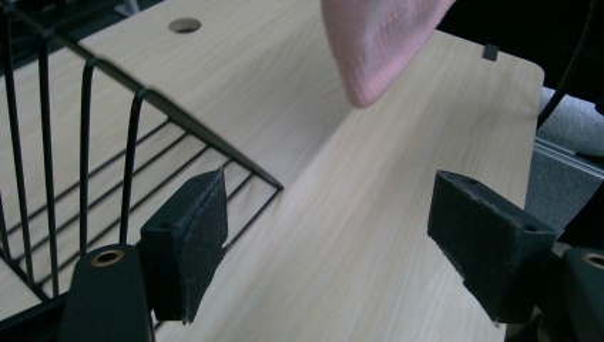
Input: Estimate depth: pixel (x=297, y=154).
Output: 0.34 m
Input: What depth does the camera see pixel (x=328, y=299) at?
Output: 0.25 m
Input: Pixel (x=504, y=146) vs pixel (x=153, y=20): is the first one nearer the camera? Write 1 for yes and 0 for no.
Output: 1
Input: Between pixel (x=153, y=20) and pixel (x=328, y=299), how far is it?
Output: 0.50 m
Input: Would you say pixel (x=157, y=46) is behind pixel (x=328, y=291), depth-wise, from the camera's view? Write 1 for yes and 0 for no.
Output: 1
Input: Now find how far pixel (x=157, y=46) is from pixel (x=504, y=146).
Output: 0.49 m
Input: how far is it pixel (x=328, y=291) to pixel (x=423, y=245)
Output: 0.10 m
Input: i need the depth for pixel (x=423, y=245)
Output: 0.29 m
